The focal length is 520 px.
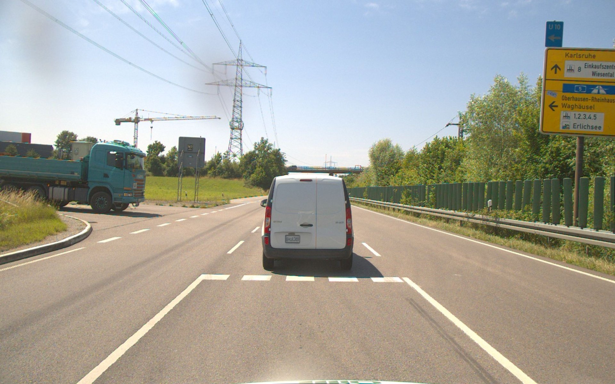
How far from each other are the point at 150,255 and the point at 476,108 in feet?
61.9

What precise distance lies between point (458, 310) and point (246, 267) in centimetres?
459

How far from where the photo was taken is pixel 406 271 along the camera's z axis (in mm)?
9811

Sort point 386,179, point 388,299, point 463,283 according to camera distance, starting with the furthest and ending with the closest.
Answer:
point 386,179 > point 463,283 > point 388,299

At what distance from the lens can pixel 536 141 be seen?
21.4m

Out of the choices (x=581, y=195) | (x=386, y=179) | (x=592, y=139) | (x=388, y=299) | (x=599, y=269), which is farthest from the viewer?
(x=386, y=179)

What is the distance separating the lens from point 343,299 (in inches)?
286

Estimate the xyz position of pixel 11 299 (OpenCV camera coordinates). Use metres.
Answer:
(-4.14, 1.45, 7.12)

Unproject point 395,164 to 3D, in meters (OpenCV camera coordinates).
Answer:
(9.30, -2.66, 58.12)

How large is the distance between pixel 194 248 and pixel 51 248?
327cm

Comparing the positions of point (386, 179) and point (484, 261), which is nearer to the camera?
point (484, 261)

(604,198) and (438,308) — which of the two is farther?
(604,198)

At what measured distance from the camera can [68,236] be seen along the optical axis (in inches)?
567

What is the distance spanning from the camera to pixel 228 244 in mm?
14097

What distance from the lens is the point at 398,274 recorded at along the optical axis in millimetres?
9428

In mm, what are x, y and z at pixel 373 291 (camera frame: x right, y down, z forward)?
(936, 1496, 7888)

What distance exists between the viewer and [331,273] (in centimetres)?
952

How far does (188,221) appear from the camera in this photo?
75.3ft

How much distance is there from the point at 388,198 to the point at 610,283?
32466mm

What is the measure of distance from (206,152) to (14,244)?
112ft

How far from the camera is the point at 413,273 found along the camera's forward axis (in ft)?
31.3

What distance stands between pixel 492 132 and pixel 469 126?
2.31m

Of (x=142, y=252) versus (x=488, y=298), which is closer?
(x=488, y=298)
